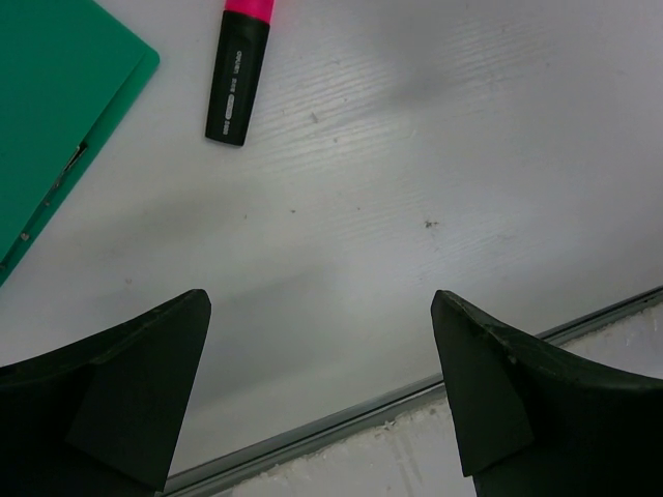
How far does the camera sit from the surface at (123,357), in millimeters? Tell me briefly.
From the lens, the surface at (123,357) is about 90 millimeters away.
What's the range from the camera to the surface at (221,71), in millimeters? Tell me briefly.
The surface at (221,71) is at a depth of 236 millimeters.
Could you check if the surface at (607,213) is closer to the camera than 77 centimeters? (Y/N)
Y.
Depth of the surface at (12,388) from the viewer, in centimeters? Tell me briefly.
In camera coordinates, the surface at (12,388) has a depth of 5.9 centimeters.
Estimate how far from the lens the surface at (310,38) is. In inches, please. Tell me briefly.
The range from the camera to the surface at (310,38) is 9.9 inches.
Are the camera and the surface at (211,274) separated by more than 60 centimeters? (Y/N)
N.
